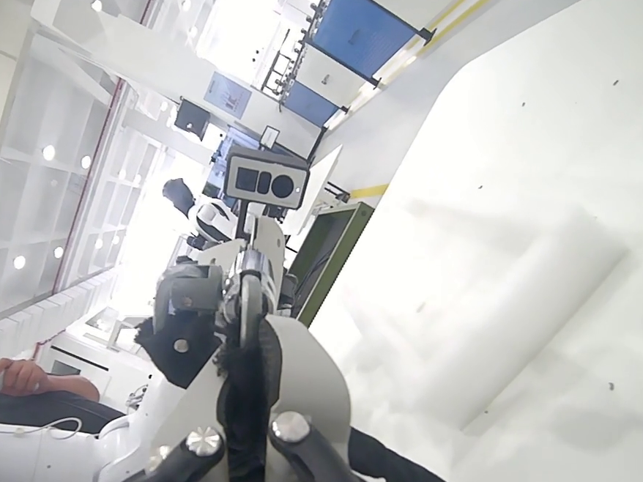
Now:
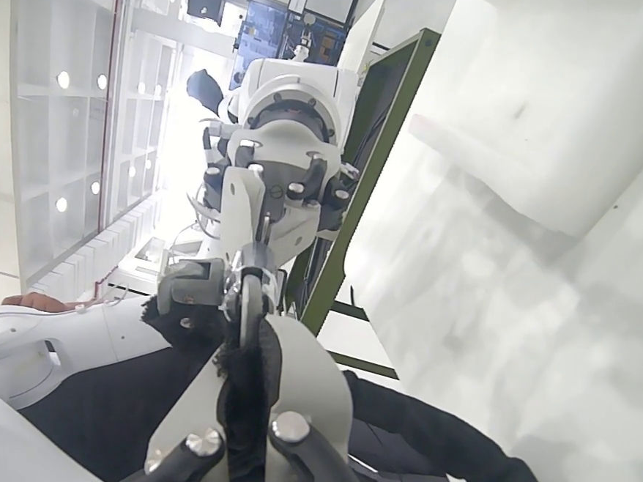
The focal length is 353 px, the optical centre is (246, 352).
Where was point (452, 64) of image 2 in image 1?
[377, 245]
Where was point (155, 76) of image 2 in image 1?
[137, 167]
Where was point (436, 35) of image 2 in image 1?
[371, 207]
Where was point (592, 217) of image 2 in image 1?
[467, 420]
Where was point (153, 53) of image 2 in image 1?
[138, 148]
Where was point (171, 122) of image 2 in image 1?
[143, 209]
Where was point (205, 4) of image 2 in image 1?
[191, 120]
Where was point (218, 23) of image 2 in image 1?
[200, 138]
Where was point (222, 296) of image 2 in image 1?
moved
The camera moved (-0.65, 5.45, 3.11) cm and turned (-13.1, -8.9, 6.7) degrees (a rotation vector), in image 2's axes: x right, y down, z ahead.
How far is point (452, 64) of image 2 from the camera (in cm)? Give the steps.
Match in image 1: (377, 245)
Lens distortion: too large to triangulate
Depth by eye ≈ 39.2 cm
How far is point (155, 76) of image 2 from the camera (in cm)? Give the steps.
Match in image 1: (137, 167)
Lens distortion: too large to triangulate
Depth by eye ≈ 495.9 cm
